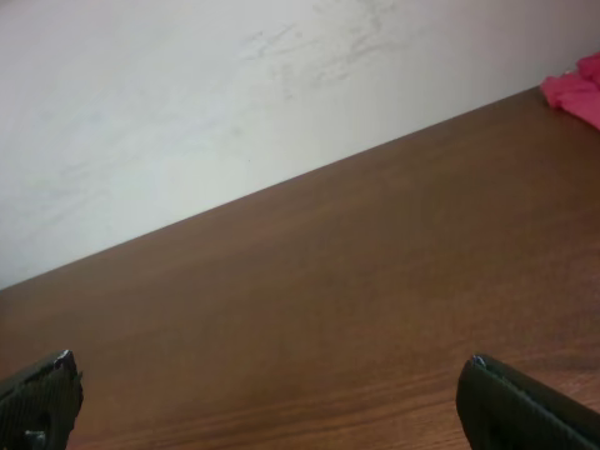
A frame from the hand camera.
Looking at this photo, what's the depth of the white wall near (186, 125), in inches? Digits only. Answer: 22.7
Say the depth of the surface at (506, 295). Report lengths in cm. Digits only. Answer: 31.0
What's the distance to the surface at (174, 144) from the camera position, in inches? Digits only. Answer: 23.2
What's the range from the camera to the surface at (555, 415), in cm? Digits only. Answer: 6.9
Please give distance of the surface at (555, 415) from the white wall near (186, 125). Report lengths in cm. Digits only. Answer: 57.5
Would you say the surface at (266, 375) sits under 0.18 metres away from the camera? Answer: no
